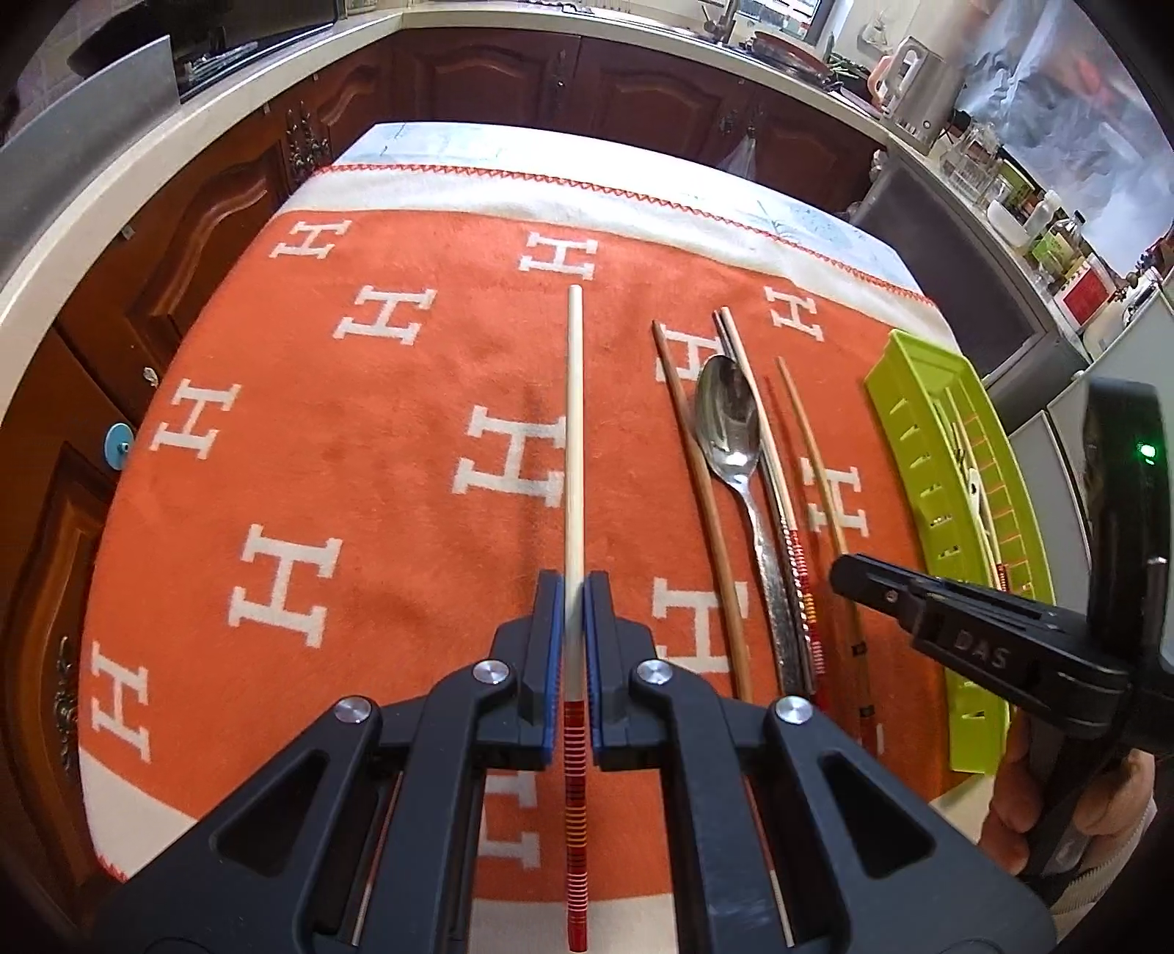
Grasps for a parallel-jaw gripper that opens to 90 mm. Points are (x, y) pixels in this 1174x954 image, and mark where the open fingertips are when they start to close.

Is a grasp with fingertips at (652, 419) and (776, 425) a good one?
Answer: Yes

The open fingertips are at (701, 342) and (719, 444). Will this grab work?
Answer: No

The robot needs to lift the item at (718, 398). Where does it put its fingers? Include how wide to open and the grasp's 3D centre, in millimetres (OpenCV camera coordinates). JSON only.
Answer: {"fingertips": [[670, 417], [766, 431]], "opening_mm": 56, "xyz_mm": [73, -19, 222]}

